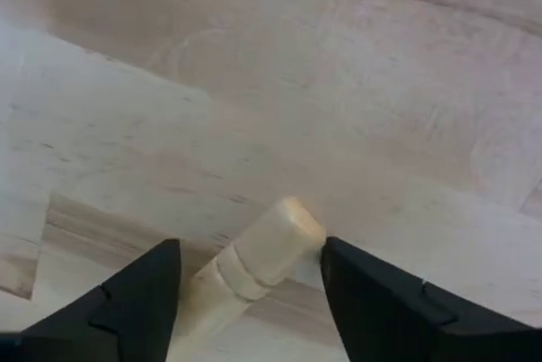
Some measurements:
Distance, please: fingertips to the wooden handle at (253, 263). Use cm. 0.8 cm.
